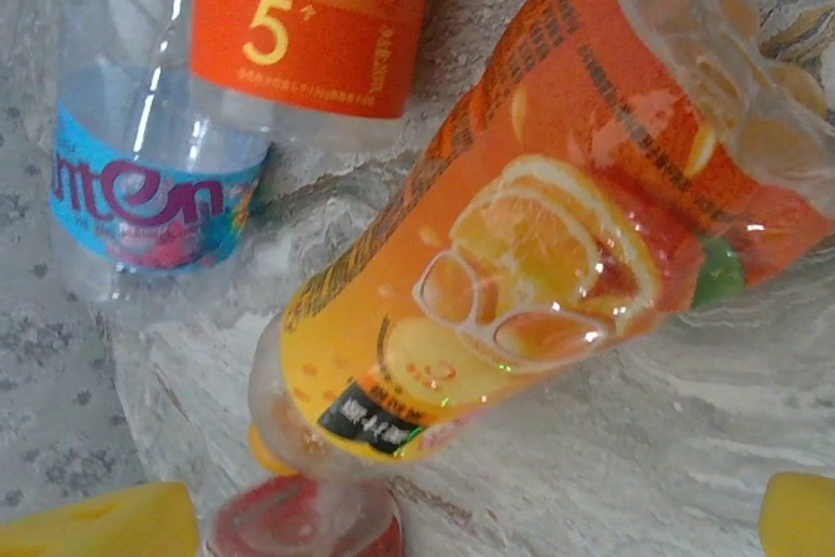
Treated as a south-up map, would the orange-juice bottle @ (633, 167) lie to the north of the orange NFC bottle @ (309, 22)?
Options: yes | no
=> yes
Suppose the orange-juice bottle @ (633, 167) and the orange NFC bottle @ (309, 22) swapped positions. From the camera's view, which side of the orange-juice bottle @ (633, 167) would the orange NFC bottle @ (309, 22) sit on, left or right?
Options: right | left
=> right
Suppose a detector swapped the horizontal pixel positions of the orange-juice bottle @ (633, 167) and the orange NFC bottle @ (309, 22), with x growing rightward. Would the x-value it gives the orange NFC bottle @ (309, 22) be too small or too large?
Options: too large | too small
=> too large
